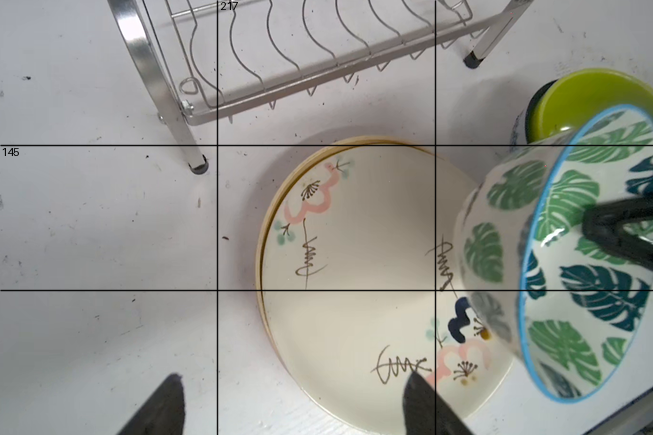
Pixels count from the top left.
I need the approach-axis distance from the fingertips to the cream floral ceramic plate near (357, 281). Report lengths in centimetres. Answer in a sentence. The remaining forward travel before the fingers are even with the cream floral ceramic plate near (357, 281) is 13.9 cm.
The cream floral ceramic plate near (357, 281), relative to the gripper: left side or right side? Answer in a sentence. Measured against the claw, the cream floral ceramic plate near (357, 281) lies right.
